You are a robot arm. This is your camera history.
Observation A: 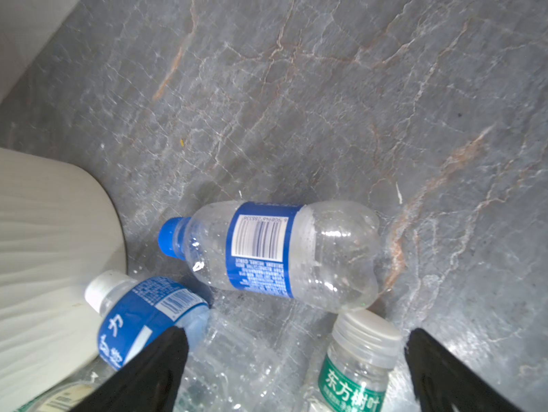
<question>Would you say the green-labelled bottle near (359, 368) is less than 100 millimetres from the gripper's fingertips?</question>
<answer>Yes.</answer>
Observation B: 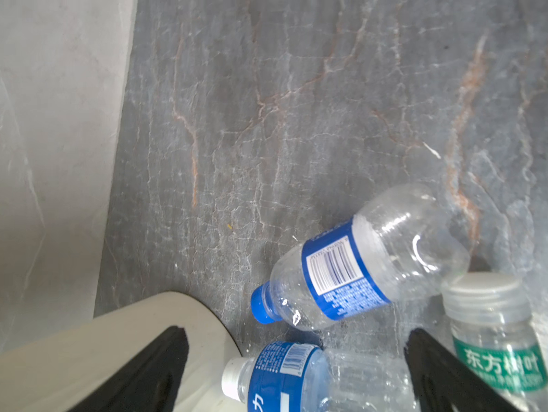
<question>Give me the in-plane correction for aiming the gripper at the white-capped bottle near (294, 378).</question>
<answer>1 millimetre to the right and 92 millimetres down to line up with the white-capped bottle near (294, 378).</answer>
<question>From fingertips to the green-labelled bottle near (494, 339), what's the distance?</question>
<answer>112 millimetres from the fingertips.</answer>
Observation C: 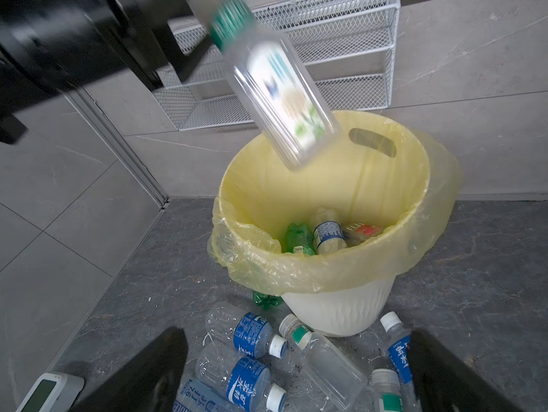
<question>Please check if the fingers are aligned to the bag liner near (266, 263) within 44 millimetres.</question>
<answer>No.</answer>
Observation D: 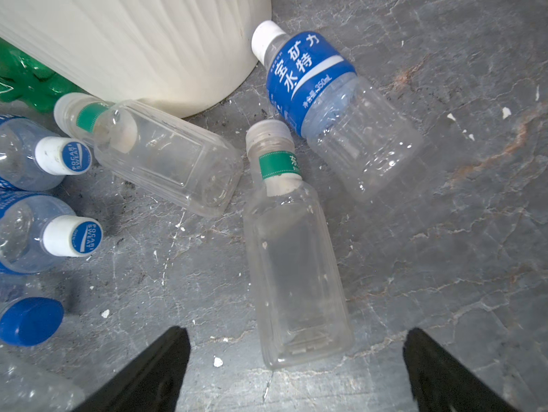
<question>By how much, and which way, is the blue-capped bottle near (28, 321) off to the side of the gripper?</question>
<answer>Best guess: 200 millimetres to the left.</answer>
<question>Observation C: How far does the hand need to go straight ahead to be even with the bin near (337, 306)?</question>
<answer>Around 157 millimetres to go.</answer>
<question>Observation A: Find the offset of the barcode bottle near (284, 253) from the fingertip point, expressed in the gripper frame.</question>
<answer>About 5 millimetres to the left, 8 millimetres up and 41 millimetres forward.</answer>
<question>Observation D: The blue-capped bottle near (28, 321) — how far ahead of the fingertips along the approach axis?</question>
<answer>Estimated 58 millimetres.</answer>
